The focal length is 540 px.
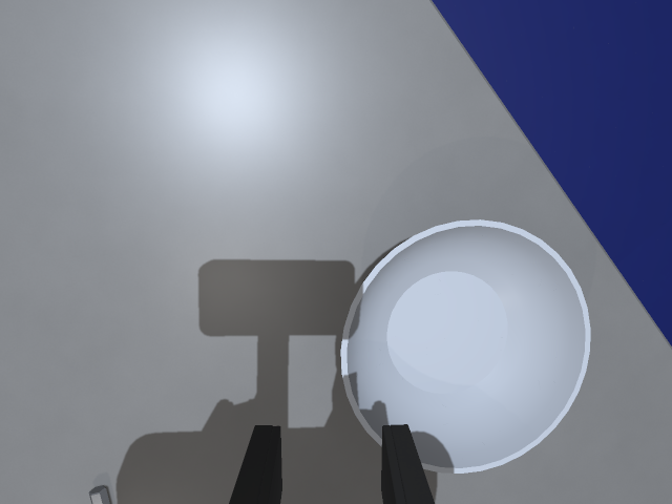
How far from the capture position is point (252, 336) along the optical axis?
29.3 centimetres

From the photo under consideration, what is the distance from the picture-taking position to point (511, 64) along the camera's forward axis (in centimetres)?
109.6

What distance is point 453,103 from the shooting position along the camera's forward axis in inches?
11.53

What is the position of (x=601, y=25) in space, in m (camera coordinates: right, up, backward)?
(0.546, 0.466, -1.113)

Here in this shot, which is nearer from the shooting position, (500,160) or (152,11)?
(152,11)

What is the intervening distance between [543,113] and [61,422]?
108.1 centimetres

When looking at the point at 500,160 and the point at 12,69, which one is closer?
the point at 12,69

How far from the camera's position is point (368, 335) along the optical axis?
0.288 metres

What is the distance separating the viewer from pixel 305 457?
0.307 meters

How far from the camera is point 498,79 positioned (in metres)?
1.096

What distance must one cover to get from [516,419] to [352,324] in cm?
11.2

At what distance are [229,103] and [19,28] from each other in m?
0.103

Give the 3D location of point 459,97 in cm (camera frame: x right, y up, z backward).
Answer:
(6.7, 8.4, -29.3)

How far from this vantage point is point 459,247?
0.288 m

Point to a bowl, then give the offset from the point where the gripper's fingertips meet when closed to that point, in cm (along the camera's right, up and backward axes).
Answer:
(467, 344), offset (7.6, 0.6, -15.3)

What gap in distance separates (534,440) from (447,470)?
50mm

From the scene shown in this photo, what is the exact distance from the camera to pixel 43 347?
0.911 feet

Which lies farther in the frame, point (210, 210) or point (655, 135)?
point (655, 135)
